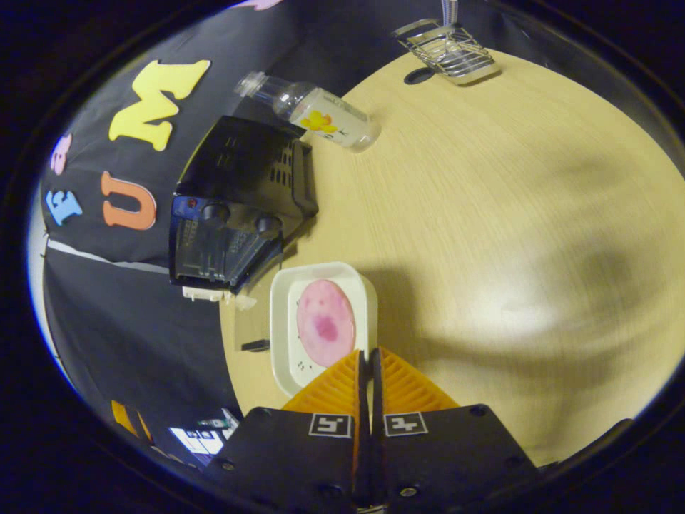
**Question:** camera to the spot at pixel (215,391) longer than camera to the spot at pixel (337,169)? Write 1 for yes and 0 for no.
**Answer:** 1

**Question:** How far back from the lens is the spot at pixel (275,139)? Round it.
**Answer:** 13 inches

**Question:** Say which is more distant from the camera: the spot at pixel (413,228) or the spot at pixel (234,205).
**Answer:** the spot at pixel (234,205)

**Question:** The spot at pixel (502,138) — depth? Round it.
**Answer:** 5 inches

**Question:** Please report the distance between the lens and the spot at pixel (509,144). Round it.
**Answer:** 5 inches

